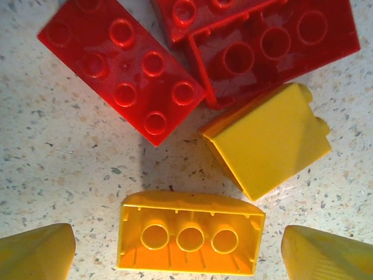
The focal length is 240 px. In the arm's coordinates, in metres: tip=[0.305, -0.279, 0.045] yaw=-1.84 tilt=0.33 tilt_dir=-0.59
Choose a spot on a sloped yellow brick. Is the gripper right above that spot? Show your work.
Sloped yellow brick: at (267, 140)
Where the gripper would land: (173, 220)
Gap right in the picture: about 0.035 m
Gap up in the picture: about 0.037 m
Picture right, in the arm's axes = (cos(yaw), sin(yaw)) = (cos(-1.84), sin(-1.84)) = (-0.266, -0.964)
Picture up, in the arm's axes = (-sin(yaw), cos(yaw)) = (0.964, -0.266)
Move = gap right * picture right + gap up * picture up = 0.035 * (-0.266, -0.964) + 0.037 * (0.964, -0.266) = (0.026, -0.044) m
Goal = tip + move = (0.305, -0.279) + (0.026, -0.044) = (0.331, -0.323) m
Length of the move = sqrt(0.026^2 + (-0.044)^2) = 0.051 m
Lined up (within 0.02 m)? 0.051 >= 0.02, so no
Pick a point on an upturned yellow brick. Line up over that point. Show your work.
Upturned yellow brick: at (190, 233)
Where the gripper would land: (173, 220)
Gap right in the picture: about 0.007 m
Gap up in the picture: about -0.007 m
Picture right, in the arm's axes = (cos(yaw), sin(yaw)) = (cos(-1.84), sin(-1.84)) = (-0.266, -0.964)
Picture up, in the arm's axes = (-sin(yaw), cos(yaw)) = (0.964, -0.266)
Move = gap right * picture right + gap up * picture up = 0.007 * (-0.266, -0.964) + (-0.007) * (0.964, -0.266) = (-0.009, -0.005) m
Goal = tip + move = (0.305, -0.279) + (-0.009, -0.005) = (0.296, -0.284) m
Length of the move = sqrt((-0.009)^2 + (-0.005)^2) = 0.010 m
Lined up before moving (within 0.02 m)? 0.010 < 0.02, so yes
